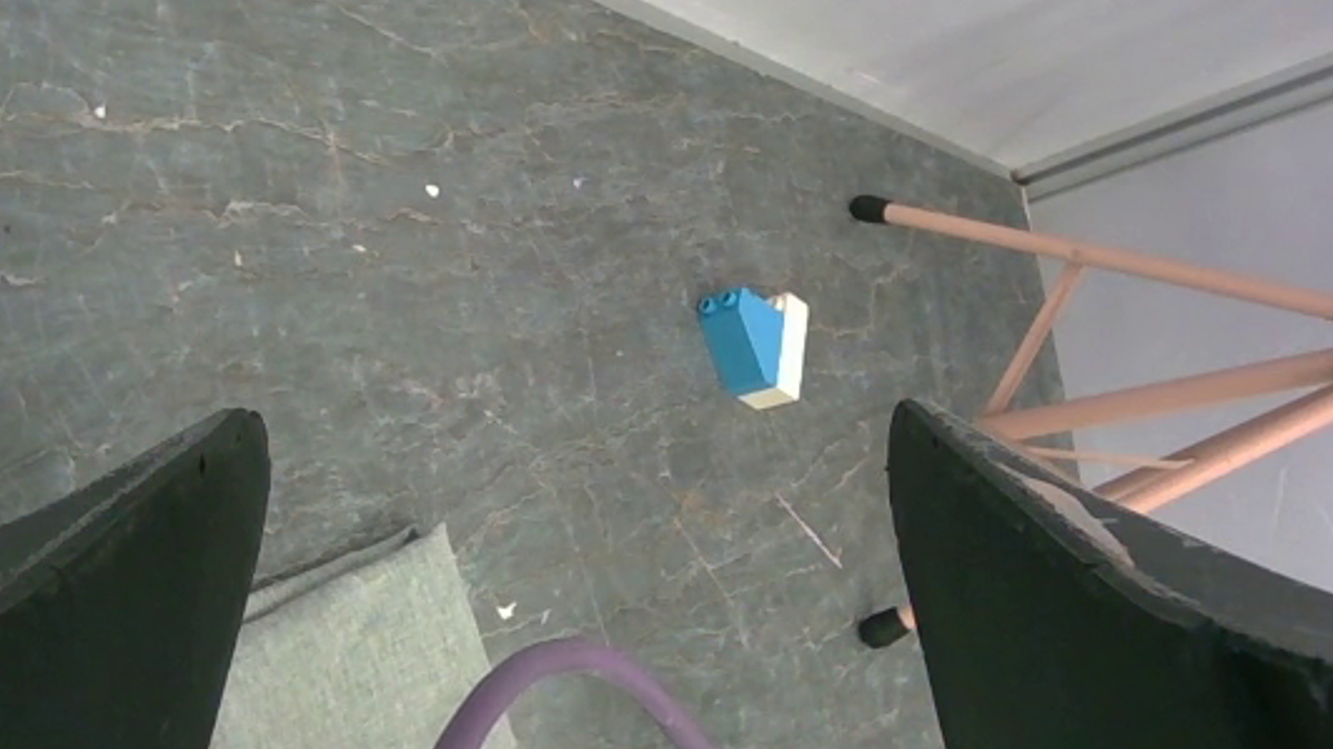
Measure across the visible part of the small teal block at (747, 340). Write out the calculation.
Physical span ≈ 5.9 cm
Edges: (731, 291), (764, 389)
Span in pixels = √((764 − 731)² + (389 − 291)²) = 103 px
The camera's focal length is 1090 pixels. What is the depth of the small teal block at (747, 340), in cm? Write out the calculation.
Distance = focal length × physical span ÷ span in pixels = 1090 × 5.9 ÷ 103 = 62.4 cm
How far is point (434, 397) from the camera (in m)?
0.50
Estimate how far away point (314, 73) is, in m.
0.51
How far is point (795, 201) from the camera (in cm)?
73.4
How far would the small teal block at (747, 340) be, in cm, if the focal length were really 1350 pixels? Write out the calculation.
Distance = focal length × physical span ÷ span in pixels = 1350 × 5.9 ÷ 103 = 77.3 cm
